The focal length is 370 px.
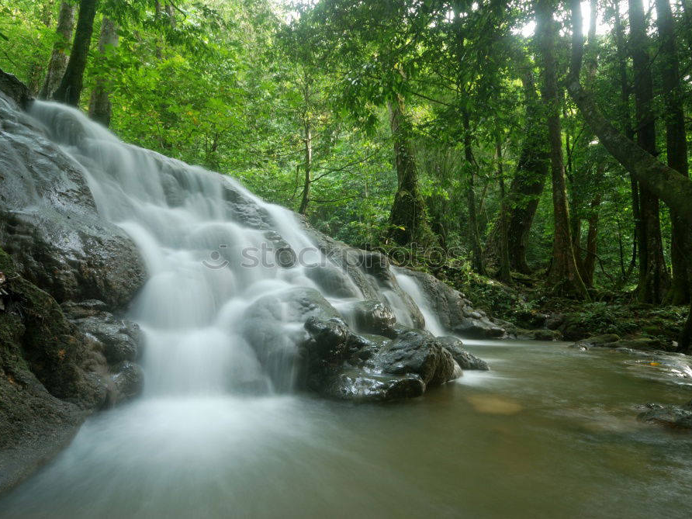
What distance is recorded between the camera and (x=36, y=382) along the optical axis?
7.78ft

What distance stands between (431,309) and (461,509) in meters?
7.68

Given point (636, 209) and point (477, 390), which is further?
point (636, 209)

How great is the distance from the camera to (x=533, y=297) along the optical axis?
1092cm

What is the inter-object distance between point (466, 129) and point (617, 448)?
601cm

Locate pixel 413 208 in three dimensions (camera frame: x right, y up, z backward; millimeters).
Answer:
(2341, 1786, -13067)

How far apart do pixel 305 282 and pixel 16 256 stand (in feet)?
12.8

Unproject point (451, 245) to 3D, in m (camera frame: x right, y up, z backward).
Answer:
(4.21, 0.56, -15.17)

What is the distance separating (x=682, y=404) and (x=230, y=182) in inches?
337

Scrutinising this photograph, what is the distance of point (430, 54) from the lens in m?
5.64

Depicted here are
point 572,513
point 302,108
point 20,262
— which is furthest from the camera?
point 302,108

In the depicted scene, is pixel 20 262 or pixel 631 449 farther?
pixel 20 262

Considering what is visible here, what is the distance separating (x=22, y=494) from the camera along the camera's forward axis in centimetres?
185

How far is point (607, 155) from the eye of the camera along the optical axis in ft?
30.8

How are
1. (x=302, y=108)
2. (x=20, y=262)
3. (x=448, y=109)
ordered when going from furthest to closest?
1. (x=302, y=108)
2. (x=448, y=109)
3. (x=20, y=262)

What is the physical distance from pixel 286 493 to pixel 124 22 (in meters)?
8.15

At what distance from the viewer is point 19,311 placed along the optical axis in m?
2.47

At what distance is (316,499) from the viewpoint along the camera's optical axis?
79.7 inches

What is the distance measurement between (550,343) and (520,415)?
211 inches

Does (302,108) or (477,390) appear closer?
(477,390)

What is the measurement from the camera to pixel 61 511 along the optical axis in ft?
5.91

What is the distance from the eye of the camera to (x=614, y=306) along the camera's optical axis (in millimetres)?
8712

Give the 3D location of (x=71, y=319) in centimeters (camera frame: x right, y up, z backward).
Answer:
(-249, -54, -329)
